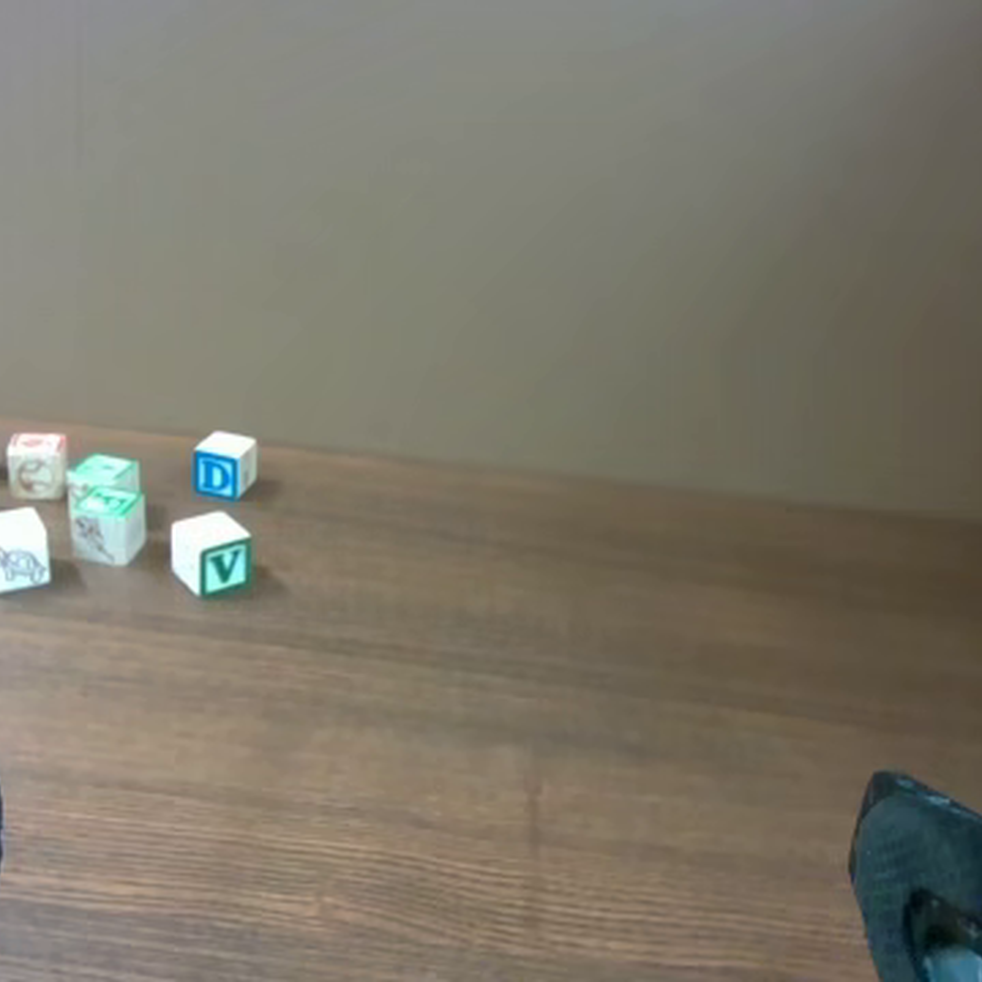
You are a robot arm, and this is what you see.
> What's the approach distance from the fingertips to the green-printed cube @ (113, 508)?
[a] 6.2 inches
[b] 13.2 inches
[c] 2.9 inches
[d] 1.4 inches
b
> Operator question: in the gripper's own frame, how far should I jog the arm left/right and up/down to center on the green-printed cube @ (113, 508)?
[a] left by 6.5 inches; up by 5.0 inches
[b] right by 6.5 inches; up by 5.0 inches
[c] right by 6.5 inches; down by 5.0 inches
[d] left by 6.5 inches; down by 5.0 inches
d
